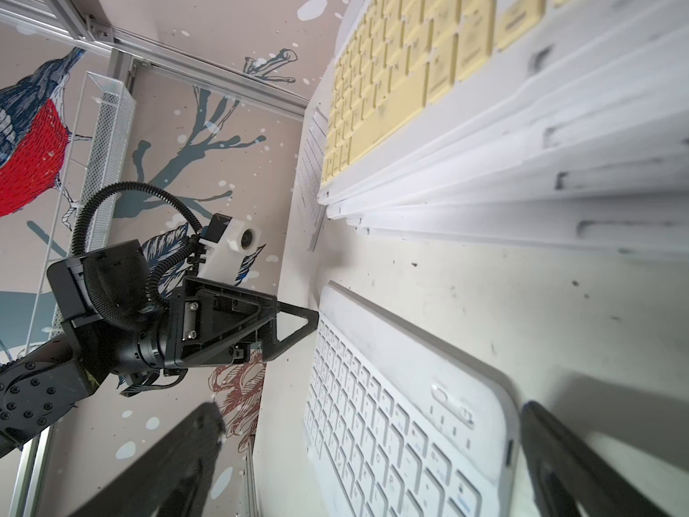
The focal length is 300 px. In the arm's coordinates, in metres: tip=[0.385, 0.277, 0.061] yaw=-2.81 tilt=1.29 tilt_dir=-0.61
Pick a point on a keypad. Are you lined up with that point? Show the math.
Keypad: pixel (405, 422)
Spot straight below the gripper: (489, 415)
Offset right in the picture ≈ -0.061 m
Offset up in the picture ≈ -0.006 m
Picture right, in the arm's axes = (cos(yaw), sin(yaw)) = (cos(-2.81), sin(-2.81)) = (-0.946, -0.326)
Picture up, in the arm's axes = (-sin(yaw), cos(yaw)) = (0.326, -0.946)
Move = offset right × picture right + offset up × picture up = -0.061 × (-0.946, -0.326) + (-0.006) × (0.326, -0.946) = (0.056, 0.026) m
Target = tip + move = (0.385, 0.277) + (0.056, 0.026) = (0.441, 0.303) m
Distance to move = √(0.056² + 0.026²) = 0.062 m
Lined up (within 0.02 m)? 0.062 ≥ 0.02, so no
